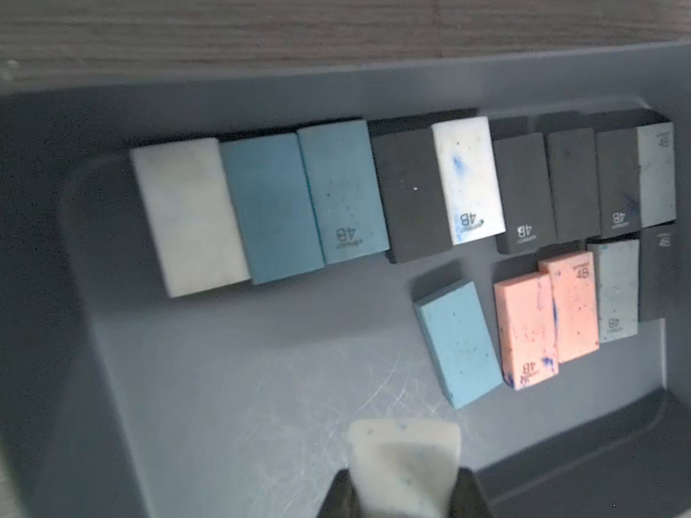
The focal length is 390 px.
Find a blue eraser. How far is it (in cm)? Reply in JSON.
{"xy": [264, 168], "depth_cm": 12.8}
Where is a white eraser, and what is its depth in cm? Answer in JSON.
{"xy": [463, 141], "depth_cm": 15.1}
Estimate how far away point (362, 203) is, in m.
0.14
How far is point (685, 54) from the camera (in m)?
0.15
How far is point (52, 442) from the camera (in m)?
0.10
